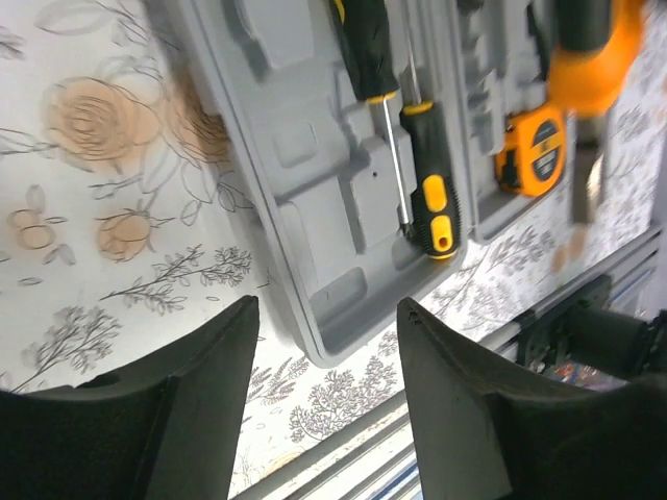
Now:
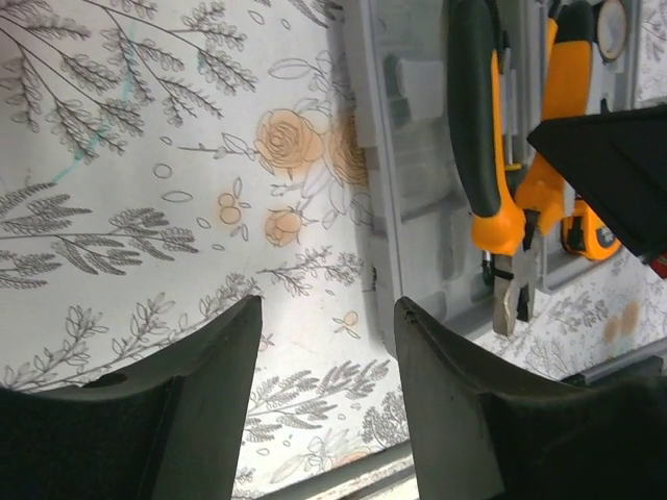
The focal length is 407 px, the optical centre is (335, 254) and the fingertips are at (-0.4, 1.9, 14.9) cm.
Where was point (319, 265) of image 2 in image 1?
[189, 270]
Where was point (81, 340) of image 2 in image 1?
out of view
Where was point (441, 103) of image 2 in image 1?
[311, 39]
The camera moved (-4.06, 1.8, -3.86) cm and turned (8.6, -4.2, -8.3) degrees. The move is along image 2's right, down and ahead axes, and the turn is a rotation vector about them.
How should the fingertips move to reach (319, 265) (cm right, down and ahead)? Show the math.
Same point in image 1: (189, 270)
Lens distortion: small
Without the rotation = (189, 270) rotated by (-8.6, 4.2, 8.3) degrees = (215, 312)
Disparity in x = 215 - 319 = -104 px
Pixels from centre = 215 - 335 = -120 px
Depth = (focal length * move right - pixels from centre * move ahead) / disparity = (407 * (-4.06) - (-120) * (-3.86)) / (-104) = (-1652.42 - 463.2) / (-104) = -2115.62 / (-104) = 20.3 cm
Right of the camera = (x - centre x) * depth / focal length = (319 - 335) * 20.3 / 407 = -0.8 cm
Down from the camera = (y - centre y) * depth / focal length = (265 - 254) * 20.3 / 407 = 0.5 cm
From the fingertips = (right, down, depth) - fingertips = (-0.8, 0.5, 20.3) - (-0.4, 1.9, 14.9) = (-0.4, -1.4, 5.4) cm
Would the fingertips close on that exact spot? no
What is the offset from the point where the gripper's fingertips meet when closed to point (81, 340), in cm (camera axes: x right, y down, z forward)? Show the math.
Same point in image 1: out of view, so can't triangulate
Depth: about 15.1 cm
Right of the camera: about -9.6 cm
Down from the camera: about 3.2 cm
From the fingertips = (right, down, depth) - fingertips = (-9.6, 3.2, 15.1) - (-0.4, 1.9, 14.9) = (-9.2, 1.3, 0.2) cm
Would the fingertips close on that exact spot? no
